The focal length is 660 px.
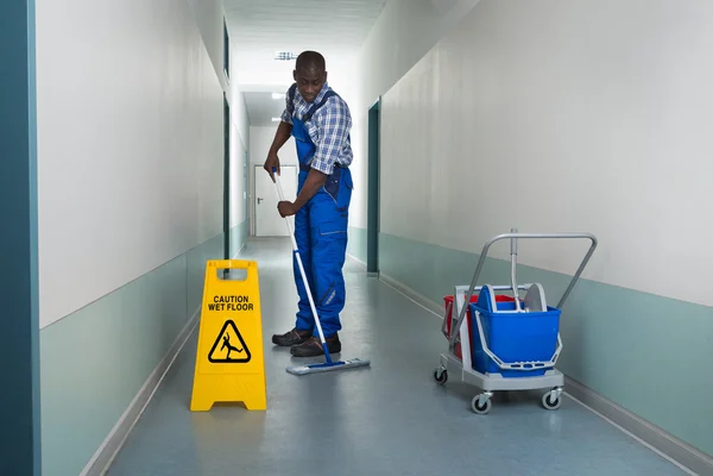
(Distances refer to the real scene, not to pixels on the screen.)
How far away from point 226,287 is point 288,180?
16006 mm

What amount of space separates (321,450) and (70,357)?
928 mm

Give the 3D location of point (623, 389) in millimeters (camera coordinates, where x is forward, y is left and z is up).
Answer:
(2576, -1041, -591)

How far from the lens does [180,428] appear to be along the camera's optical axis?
2.45m

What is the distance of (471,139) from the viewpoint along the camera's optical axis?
4469 mm

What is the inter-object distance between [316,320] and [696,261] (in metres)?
1.86

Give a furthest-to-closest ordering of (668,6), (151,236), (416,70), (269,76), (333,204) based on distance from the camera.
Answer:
(269,76)
(416,70)
(333,204)
(151,236)
(668,6)

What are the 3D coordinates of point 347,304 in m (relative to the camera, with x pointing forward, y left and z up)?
(5.74, 0.08, -0.57)

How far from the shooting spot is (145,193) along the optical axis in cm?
276

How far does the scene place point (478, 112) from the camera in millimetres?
4324

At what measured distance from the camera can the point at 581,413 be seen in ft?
8.94

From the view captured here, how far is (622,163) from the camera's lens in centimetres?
259

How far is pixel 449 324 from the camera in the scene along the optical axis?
3.13 metres

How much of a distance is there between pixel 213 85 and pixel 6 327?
5111 millimetres

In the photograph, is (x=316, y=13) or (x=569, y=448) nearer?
(x=569, y=448)

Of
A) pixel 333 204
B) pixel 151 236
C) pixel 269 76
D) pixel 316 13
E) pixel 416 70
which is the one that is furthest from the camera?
pixel 269 76

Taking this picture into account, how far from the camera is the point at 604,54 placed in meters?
2.73

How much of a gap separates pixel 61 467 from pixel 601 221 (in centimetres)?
217

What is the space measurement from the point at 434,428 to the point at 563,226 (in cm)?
118

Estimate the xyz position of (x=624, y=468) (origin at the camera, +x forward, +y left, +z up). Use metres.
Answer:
(2.15, -0.87, -0.75)

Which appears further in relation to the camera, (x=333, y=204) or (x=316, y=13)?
(x=316, y=13)

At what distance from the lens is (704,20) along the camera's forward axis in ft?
6.99

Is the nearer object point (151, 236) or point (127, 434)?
point (127, 434)
